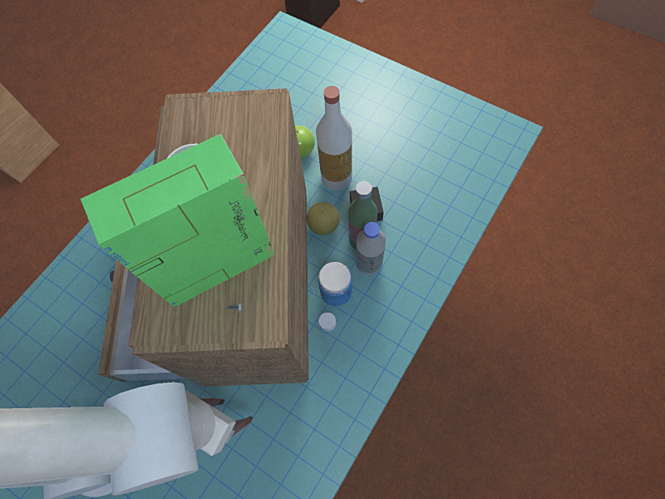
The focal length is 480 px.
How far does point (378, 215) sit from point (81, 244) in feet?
2.304

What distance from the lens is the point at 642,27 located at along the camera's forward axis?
2133 mm

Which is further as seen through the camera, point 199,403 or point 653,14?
point 653,14

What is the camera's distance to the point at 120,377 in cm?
95.7

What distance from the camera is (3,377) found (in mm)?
1016

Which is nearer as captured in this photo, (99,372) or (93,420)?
(93,420)

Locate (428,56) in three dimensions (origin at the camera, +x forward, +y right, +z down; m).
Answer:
(2.163, 0.433, -0.872)

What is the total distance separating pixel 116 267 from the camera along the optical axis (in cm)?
98.5

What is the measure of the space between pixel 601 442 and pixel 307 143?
4.272 feet

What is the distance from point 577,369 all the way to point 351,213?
1.108 metres

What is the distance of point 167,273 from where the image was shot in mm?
605

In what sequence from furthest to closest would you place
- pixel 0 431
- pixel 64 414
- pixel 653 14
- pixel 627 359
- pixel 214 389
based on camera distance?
pixel 653 14 → pixel 627 359 → pixel 214 389 → pixel 64 414 → pixel 0 431

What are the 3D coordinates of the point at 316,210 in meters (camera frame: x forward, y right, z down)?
(1.067, -0.036, -0.086)

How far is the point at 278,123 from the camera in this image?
81.8cm

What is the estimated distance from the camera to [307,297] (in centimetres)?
104.3

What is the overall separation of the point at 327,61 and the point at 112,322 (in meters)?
0.871

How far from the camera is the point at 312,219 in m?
1.068
